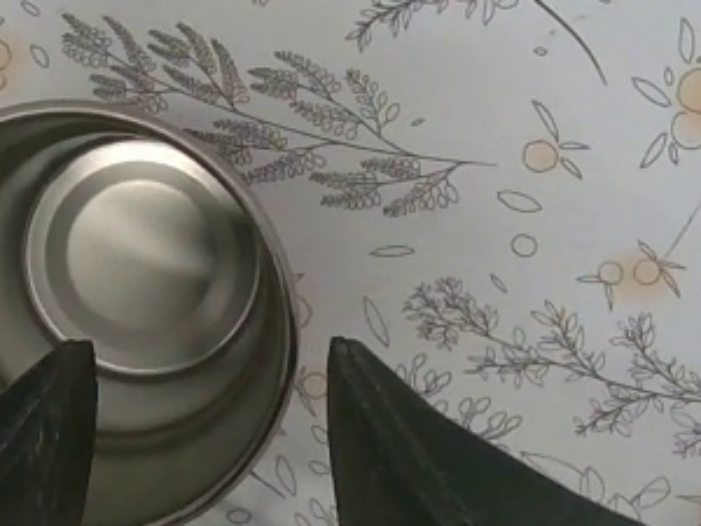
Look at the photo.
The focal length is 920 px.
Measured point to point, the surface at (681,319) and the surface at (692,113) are 5 cm apart.
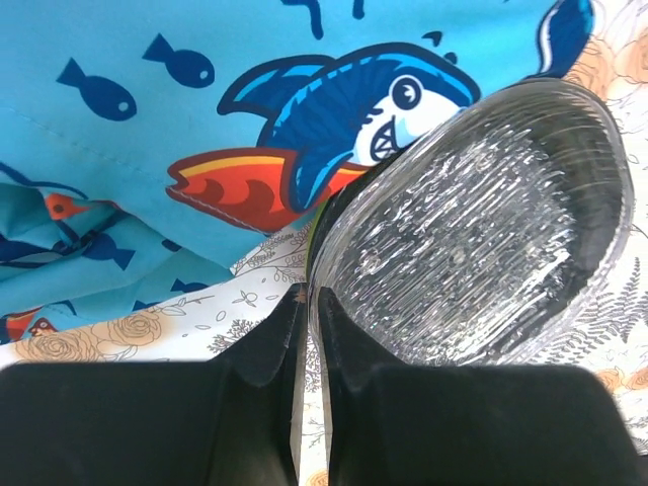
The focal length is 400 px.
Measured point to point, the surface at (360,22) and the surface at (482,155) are 9 cm apart.
